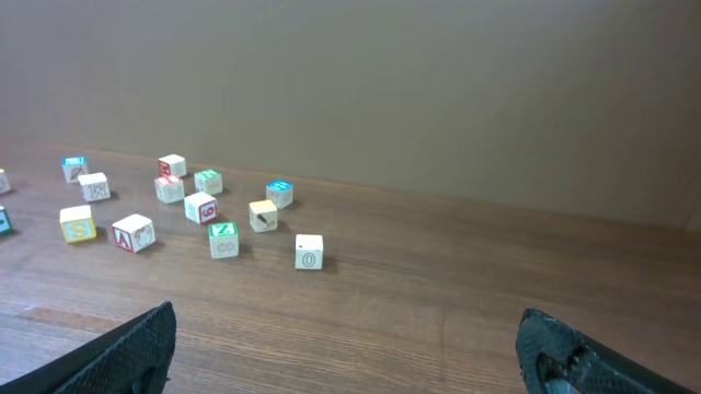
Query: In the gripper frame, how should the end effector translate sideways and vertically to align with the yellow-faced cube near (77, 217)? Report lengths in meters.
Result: left: 0.313 meters; down: 0.119 meters
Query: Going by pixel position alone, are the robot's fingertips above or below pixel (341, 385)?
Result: above
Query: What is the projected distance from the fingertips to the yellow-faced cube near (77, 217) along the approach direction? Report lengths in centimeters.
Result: 28.4 centimeters
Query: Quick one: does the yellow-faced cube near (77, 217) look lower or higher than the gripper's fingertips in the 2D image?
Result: higher
